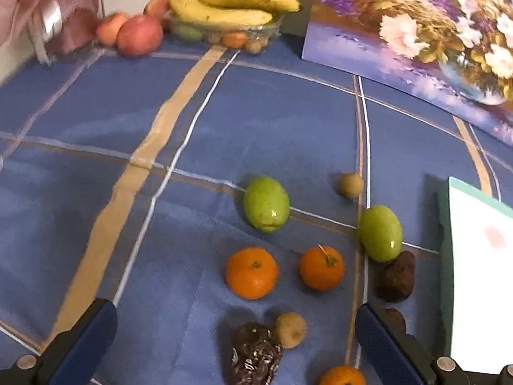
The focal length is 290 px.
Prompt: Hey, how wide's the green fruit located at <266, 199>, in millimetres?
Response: Approximately 42 millimetres.

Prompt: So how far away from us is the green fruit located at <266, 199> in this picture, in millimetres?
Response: Approximately 237 millimetres.

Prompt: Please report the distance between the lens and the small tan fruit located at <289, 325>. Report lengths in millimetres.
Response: Approximately 199 millimetres.

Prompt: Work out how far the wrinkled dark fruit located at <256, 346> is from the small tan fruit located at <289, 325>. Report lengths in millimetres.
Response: Approximately 31 millimetres.

